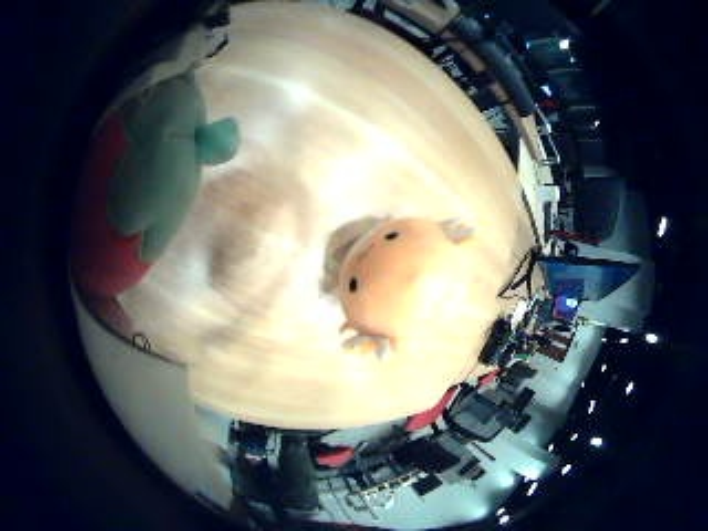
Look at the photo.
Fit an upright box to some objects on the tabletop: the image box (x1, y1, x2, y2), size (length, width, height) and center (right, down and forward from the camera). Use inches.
- orange axolotl plush toy: [336, 217, 473, 358], [4.4, 2.3, 4.7], [0.9, -0.1, 5.5] in

